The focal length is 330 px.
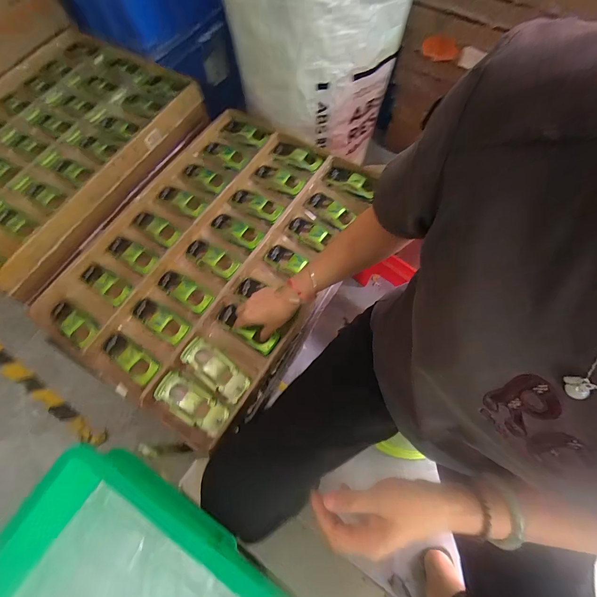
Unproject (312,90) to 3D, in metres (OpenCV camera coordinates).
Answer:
(0.031, -0.442, 0.707)

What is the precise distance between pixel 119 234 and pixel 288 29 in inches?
20.63

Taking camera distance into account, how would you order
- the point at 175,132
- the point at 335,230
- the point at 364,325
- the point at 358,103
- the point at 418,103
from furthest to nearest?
the point at 418,103 > the point at 175,132 > the point at 358,103 > the point at 335,230 > the point at 364,325

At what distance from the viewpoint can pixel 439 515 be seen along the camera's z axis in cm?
30.2

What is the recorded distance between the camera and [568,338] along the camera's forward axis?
0.673 ft

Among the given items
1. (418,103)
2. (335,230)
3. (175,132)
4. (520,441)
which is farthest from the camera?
(418,103)

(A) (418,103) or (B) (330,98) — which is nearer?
(B) (330,98)

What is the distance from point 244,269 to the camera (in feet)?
2.171

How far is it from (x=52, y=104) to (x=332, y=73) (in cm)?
75.3

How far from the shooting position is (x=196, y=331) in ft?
2.008

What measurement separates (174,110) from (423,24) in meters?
0.612

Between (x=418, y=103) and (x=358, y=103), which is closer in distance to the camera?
(x=358, y=103)

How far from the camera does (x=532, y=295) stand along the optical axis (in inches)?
8.38

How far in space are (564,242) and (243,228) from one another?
1.964 ft

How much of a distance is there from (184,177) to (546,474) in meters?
0.785

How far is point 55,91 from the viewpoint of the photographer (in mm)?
868

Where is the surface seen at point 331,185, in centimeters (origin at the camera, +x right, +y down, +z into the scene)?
(7.4, -25.5, 75.4)

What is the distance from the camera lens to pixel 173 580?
34.5 cm

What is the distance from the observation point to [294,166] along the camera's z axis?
76.1 centimetres

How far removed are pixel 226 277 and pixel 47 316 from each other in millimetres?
351

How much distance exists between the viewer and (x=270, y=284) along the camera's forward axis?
0.677 meters

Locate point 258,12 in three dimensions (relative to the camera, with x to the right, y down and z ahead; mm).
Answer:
(-73, -522, 606)

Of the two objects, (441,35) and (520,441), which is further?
(441,35)
